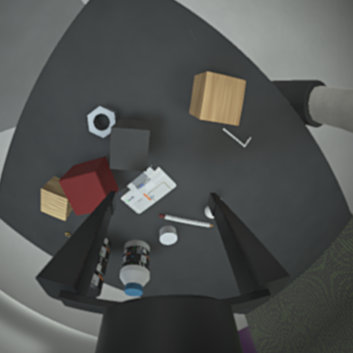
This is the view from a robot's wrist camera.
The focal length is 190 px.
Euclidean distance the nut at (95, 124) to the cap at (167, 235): 22 centimetres
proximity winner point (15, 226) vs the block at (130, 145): the block at (130, 145)
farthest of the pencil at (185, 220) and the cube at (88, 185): the pencil
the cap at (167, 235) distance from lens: 33 centimetres
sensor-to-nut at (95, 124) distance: 24 centimetres
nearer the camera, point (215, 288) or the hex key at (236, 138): the hex key at (236, 138)
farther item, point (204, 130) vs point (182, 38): point (204, 130)
